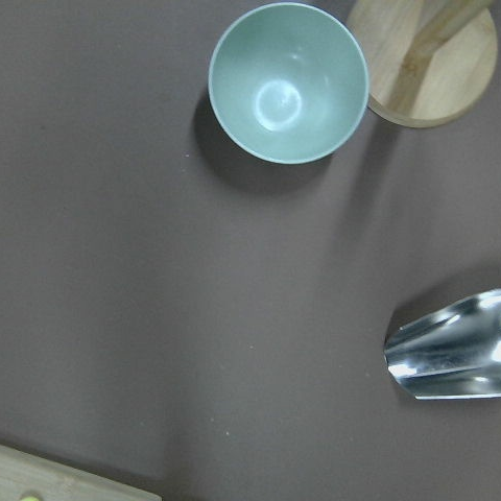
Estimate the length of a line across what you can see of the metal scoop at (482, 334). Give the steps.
Real size ≈ 9.5 cm
Edges: (481, 293), (485, 396)
Size in pixels = √((485 - 481)² + (396 - 293)²) = 103 px
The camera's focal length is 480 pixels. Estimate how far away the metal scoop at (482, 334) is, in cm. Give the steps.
Depth = focal length × real size / size in pixels = 480 × 9.5 / 103 = 44.3 cm
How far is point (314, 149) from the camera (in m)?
0.419
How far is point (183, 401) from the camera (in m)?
0.448
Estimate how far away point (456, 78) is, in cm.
46.1
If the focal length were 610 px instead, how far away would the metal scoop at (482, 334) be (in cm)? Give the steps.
Depth = focal length × real size / size in pixels = 610 × 9.5 / 103 = 56.3 cm
